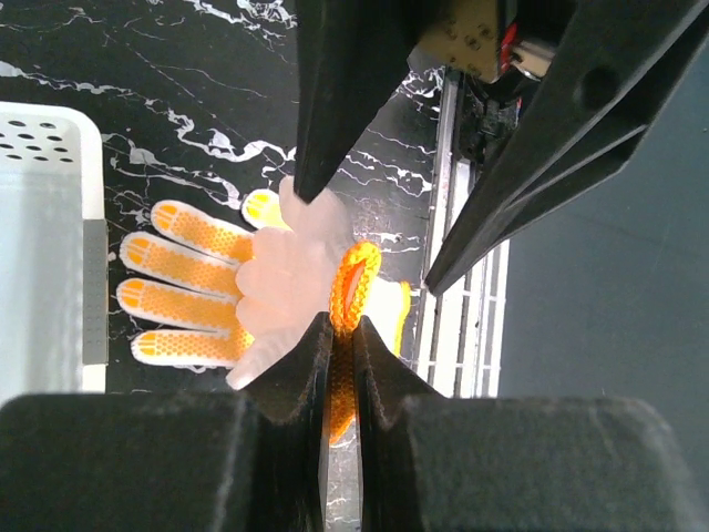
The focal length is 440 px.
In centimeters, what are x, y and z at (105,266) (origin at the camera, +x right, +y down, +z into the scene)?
(-13.4, -0.2, 24.0)

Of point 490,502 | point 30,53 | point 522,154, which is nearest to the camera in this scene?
point 490,502

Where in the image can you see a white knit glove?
[283, 277]

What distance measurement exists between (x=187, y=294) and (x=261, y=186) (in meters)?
0.107

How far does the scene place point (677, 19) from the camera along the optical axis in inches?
3.08

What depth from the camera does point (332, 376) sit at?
126 millimetres

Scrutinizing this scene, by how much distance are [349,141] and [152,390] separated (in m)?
0.244

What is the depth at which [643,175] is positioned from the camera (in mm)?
535

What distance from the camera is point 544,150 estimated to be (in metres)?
0.106

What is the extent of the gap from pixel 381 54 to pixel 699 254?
60.2 centimetres

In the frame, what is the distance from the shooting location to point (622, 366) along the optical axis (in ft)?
1.576

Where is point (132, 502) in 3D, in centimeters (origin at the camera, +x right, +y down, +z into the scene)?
(-1.5, 1.6, 2.9)

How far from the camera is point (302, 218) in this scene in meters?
0.195

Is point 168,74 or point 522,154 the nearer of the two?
point 522,154

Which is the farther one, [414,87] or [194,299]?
[414,87]

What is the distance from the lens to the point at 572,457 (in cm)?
3.1

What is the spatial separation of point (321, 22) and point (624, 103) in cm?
9.1

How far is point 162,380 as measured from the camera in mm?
316
